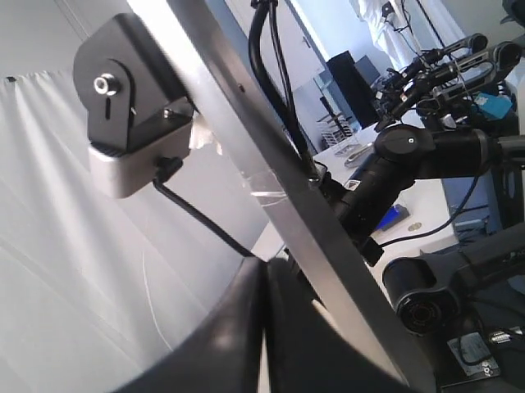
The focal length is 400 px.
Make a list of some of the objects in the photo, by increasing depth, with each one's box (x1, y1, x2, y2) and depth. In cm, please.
1. silver metal beam: [128, 0, 435, 392]; 17.0 cm
2. white curtain: [0, 72, 267, 393]; 113.9 cm
3. black monitor: [355, 56, 381, 86]; 497.4 cm
4. black monitor: [327, 51, 379, 129]; 510.8 cm

